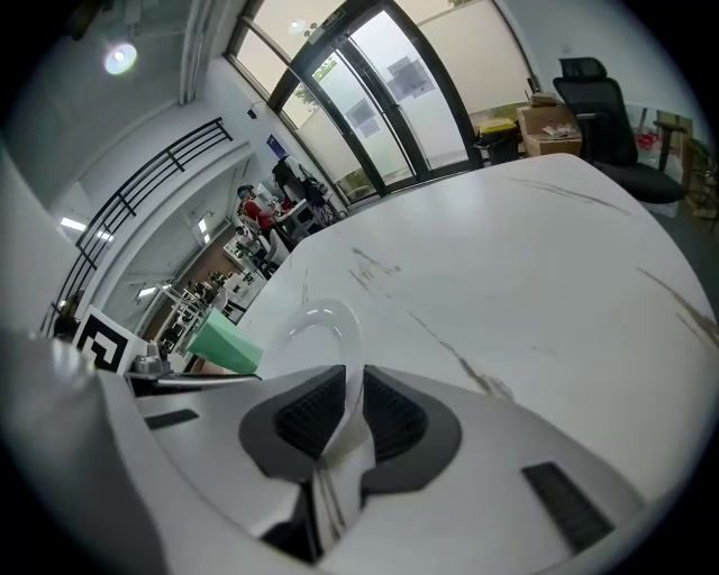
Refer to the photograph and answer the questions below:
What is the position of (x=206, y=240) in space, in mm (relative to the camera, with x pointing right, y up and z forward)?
(-5373, 1501, 4781)

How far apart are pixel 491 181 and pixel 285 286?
0.414 metres

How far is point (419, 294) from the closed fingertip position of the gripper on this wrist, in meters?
0.084

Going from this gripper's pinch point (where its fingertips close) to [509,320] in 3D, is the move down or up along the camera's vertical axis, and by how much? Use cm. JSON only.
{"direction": "up", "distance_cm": 2.9}

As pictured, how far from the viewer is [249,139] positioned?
2544mm

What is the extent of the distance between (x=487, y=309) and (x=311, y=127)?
3.601 meters

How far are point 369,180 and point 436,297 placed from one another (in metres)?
3.218

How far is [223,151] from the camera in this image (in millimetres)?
2332

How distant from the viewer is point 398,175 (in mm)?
2418

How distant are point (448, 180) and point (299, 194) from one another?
10.506 ft

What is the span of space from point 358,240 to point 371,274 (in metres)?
0.105

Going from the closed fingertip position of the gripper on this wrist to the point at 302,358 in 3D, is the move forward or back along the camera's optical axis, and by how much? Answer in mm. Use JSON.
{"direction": "forward", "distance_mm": 60}

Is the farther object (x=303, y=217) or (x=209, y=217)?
(x=209, y=217)

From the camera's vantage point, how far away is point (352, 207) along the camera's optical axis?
131.85 inches

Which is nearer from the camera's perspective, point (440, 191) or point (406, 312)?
point (406, 312)

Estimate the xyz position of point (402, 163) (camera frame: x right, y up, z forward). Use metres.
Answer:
(0.697, 1.814, 2.213)

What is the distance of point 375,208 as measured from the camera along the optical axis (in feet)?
1.153

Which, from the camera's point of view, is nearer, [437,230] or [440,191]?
[437,230]

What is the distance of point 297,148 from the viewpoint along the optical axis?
8.397ft

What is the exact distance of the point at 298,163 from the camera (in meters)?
2.464

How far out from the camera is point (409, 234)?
21.3 cm

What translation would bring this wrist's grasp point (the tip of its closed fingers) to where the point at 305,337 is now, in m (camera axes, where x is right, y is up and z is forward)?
(-0.053, -0.011, 0.081)

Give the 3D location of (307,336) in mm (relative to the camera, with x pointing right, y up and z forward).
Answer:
(-57, -62, 186)

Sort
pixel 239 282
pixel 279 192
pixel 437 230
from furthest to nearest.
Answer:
1. pixel 239 282
2. pixel 279 192
3. pixel 437 230

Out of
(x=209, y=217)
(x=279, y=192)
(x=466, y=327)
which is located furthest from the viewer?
(x=209, y=217)

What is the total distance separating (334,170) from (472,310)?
11.700ft

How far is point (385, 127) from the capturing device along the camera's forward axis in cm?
185.9
